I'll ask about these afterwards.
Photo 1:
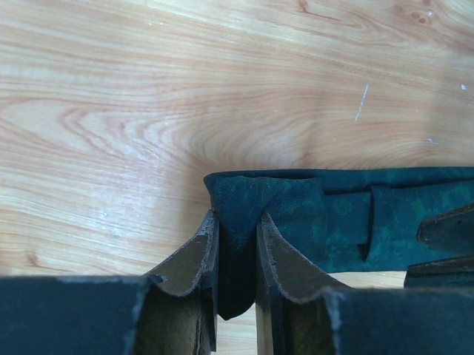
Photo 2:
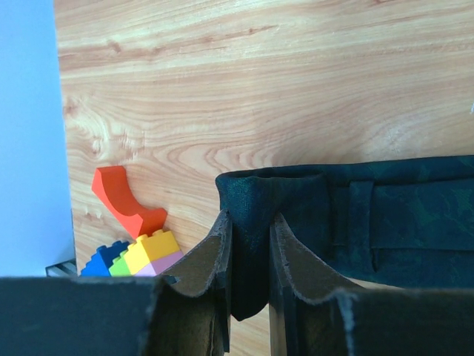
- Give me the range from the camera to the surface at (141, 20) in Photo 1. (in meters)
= 0.171
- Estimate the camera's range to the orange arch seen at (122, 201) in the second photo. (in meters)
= 0.295
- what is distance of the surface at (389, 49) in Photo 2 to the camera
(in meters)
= 0.154
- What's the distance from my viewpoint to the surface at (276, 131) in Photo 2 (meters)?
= 0.201
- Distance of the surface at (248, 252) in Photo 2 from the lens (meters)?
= 0.120
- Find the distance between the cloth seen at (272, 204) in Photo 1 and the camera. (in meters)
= 0.144
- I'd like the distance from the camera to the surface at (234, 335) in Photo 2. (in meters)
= 0.249
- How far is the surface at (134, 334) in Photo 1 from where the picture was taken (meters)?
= 0.031
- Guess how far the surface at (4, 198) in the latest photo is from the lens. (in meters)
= 0.402
